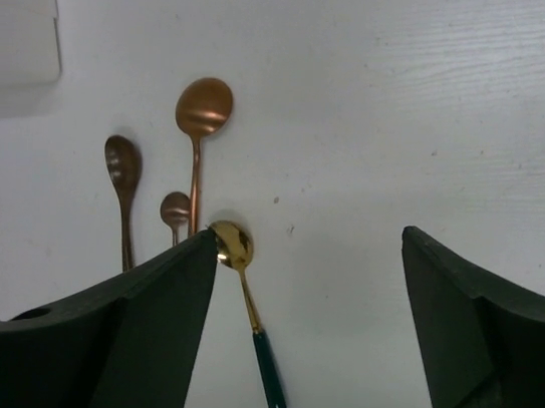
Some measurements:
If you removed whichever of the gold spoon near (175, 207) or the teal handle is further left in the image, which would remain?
the teal handle
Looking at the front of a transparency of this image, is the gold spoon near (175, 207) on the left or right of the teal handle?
left
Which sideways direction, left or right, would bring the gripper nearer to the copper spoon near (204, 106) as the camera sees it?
left
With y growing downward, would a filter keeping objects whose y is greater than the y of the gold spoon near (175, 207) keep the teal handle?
yes
